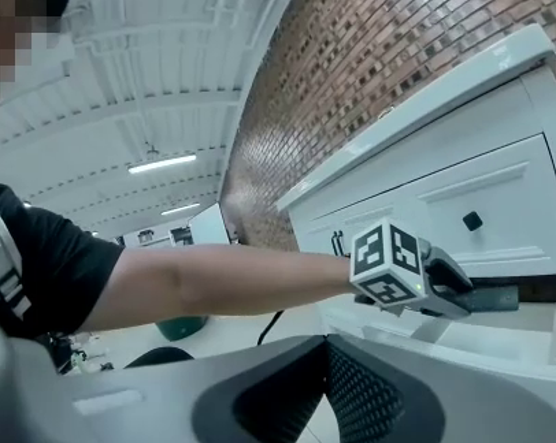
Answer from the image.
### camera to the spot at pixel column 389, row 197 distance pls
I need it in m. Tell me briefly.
0.4 m or so.

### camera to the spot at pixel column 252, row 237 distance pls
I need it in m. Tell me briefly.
4.0 m or so.

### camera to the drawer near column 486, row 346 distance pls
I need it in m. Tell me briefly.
0.2 m or so.

